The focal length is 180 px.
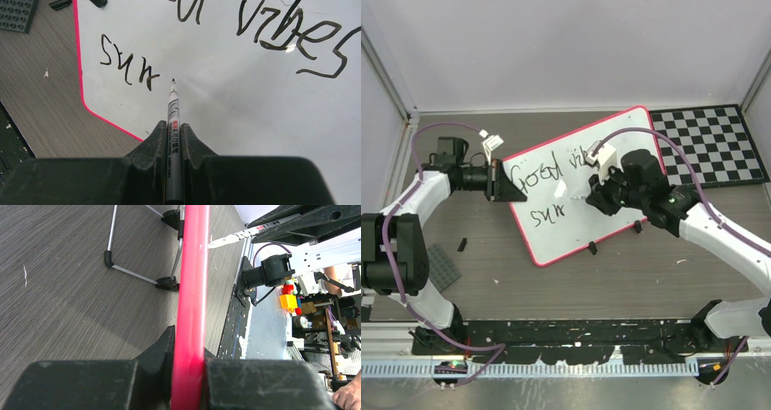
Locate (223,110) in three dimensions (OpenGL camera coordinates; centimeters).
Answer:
(5.2, -0.6, -21.2)

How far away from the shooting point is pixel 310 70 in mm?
158

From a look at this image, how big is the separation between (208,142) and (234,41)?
134 millimetres

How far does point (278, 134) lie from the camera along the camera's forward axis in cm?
20.1

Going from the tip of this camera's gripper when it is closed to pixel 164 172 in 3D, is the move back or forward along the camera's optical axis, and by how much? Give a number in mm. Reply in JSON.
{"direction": "back", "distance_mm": 54}

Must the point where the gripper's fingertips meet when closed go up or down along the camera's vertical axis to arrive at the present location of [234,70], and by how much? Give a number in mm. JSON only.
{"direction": "up", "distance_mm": 52}

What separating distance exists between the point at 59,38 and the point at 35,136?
0.637 feet

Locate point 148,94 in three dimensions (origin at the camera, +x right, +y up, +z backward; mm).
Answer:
(-40, 14, -244)

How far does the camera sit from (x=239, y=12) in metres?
0.155

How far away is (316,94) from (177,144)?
13.9 centimetres

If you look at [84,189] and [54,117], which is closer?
[84,189]

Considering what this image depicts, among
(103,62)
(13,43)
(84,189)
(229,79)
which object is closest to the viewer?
(84,189)

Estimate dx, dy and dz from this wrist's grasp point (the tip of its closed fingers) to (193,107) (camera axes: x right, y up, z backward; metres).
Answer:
(0.022, 0.014, -0.078)

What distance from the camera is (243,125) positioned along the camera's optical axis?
0.212 m

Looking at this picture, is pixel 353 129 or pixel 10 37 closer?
pixel 353 129

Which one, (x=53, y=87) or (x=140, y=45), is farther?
(x=53, y=87)

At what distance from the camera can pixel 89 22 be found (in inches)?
8.64

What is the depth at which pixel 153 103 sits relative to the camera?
0.250 m

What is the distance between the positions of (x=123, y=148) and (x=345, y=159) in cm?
30.4

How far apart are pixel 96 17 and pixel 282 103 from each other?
0.224m

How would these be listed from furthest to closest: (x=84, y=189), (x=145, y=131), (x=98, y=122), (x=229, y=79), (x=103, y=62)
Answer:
(x=98, y=122) > (x=145, y=131) > (x=103, y=62) > (x=229, y=79) > (x=84, y=189)

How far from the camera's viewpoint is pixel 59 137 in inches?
13.22

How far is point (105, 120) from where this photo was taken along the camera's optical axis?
31.5 cm

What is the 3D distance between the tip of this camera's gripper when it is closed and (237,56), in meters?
0.091

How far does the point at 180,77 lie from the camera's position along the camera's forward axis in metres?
0.212

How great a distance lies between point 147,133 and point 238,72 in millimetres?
170

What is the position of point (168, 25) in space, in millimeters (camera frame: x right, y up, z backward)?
(-9, 80, -185)
